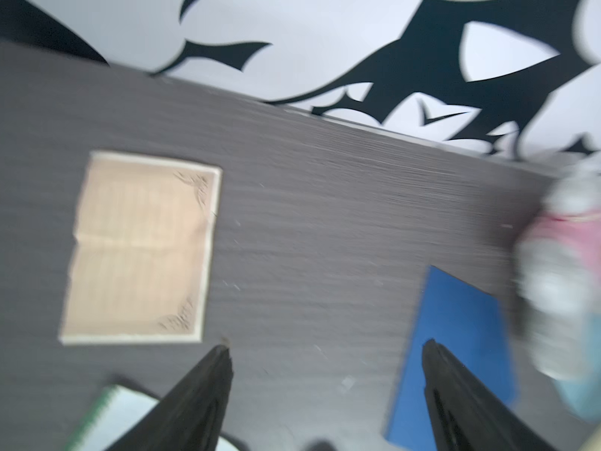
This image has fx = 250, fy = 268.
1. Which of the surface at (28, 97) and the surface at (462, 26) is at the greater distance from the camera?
the surface at (28, 97)
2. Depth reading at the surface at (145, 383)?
28.0 cm
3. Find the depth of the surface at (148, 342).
28.6 cm
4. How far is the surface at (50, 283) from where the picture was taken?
28.0 cm
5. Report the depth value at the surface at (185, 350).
29.1 cm
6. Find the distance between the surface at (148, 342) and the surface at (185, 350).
3.7 cm
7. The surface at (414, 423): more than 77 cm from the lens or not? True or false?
false
